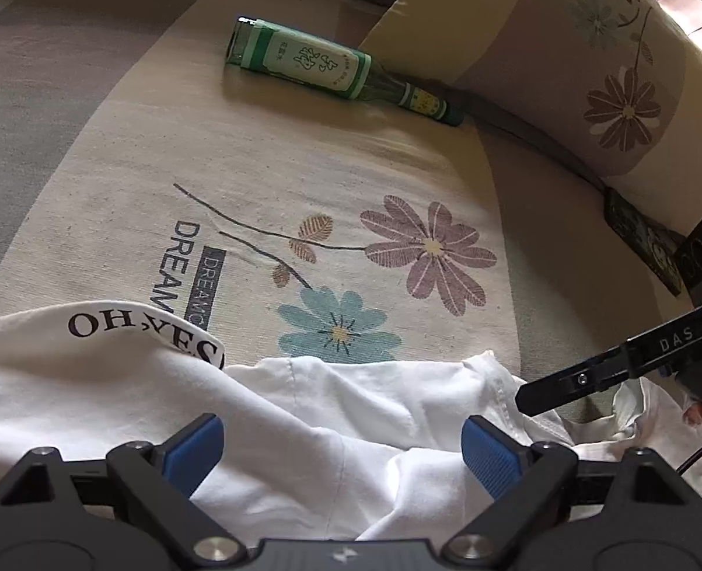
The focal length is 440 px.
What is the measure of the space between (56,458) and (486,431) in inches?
4.67

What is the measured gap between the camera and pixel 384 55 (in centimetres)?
40.7

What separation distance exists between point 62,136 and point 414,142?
0.977 feet

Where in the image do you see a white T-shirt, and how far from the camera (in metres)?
(57, 390), 0.175 metres

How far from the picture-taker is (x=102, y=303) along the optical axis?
19.6cm

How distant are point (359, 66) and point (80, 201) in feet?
0.872

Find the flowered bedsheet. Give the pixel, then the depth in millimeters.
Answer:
(426, 251), 317 millimeters

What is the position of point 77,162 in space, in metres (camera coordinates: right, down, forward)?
(-0.186, -0.088, 0.247)

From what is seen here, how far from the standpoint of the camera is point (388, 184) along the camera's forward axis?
343mm

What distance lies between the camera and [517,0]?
35.8 centimetres

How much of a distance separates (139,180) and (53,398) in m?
0.151

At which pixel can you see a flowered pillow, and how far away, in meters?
[582,58], 0.378 meters

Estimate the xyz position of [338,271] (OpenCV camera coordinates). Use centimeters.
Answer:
(-0.8, -0.9, 28.0)

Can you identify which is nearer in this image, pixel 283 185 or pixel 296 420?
pixel 296 420

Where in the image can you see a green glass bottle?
(314, 68)

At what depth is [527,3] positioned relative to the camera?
358mm

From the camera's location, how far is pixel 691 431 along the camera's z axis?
1.019 feet

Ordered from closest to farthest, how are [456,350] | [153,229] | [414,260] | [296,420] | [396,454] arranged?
[296,420], [396,454], [153,229], [456,350], [414,260]

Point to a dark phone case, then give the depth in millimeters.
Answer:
(640, 234), 467 millimeters

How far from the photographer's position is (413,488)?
0.635ft

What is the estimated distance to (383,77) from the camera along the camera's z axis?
0.389 meters

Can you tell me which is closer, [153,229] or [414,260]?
[153,229]
